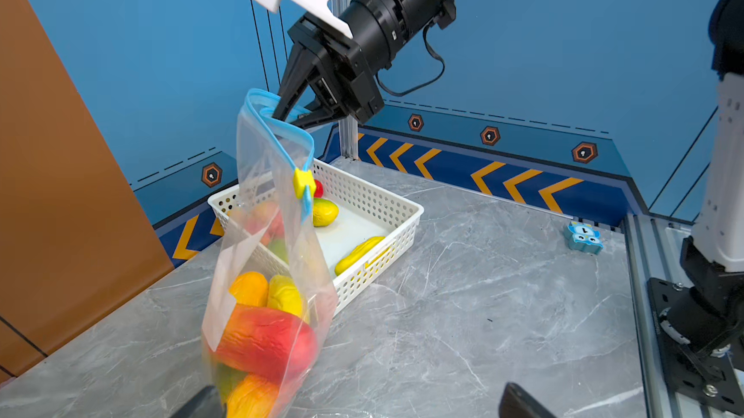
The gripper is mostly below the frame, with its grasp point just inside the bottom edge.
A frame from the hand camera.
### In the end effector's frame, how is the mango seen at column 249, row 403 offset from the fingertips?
102 millimetres left, 156 millimetres down and 107 millimetres forward.

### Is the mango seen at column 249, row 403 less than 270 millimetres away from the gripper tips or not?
Yes.

